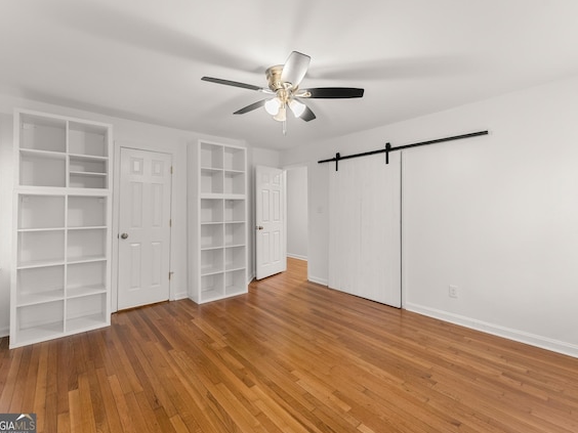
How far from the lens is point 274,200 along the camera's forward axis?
5409 millimetres

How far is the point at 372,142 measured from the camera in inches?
158

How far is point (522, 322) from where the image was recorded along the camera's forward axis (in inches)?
107

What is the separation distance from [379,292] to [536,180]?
223 cm

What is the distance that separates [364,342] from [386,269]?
1.33 m

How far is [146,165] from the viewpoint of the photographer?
3908 millimetres

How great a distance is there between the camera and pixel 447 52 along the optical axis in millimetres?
2066

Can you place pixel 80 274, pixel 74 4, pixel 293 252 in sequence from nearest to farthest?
pixel 74 4, pixel 80 274, pixel 293 252

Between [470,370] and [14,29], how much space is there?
4.17 m

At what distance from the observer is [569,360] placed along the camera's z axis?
7.74ft

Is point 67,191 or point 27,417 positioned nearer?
point 27,417

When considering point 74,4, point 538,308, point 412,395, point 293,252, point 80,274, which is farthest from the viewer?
point 293,252

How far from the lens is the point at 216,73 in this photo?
96.3 inches

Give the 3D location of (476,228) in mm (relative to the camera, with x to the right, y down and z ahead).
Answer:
(2082, 138, 3022)

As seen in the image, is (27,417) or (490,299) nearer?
(27,417)

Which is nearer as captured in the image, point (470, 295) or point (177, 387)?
point (177, 387)

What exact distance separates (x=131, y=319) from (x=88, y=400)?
60.2 inches

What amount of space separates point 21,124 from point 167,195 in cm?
163

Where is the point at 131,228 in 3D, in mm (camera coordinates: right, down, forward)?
(-2094, 166, 3805)

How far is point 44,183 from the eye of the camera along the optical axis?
3.19 m

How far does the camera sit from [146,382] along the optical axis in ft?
7.16

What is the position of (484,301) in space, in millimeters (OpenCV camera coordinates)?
(2135, 930, 2965)

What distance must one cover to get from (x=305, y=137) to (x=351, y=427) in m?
3.90
